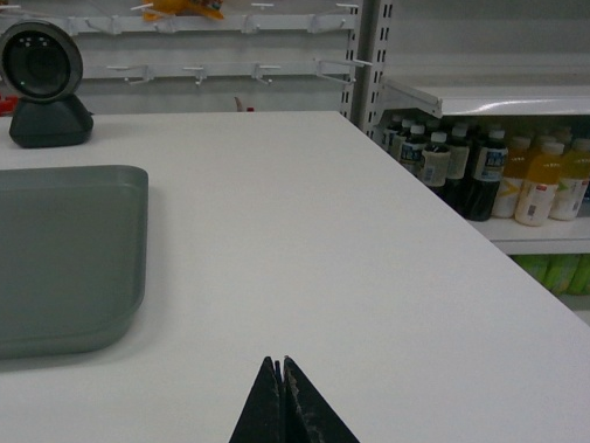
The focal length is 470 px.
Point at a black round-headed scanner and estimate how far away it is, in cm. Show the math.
Pixel: (40, 63)
Edge pixels: (13, 89), (80, 77)
Size in the image = sqrt((80 - 13)^2 + (89 - 77)^2) = 68 px
True size ≈ 7.7 cm
Depth = focal length * true size / size in the image = 470 * 7.7 / 68 = 53.2 cm
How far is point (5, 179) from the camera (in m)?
0.43
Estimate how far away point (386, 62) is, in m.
1.25
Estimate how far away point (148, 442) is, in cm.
19.7
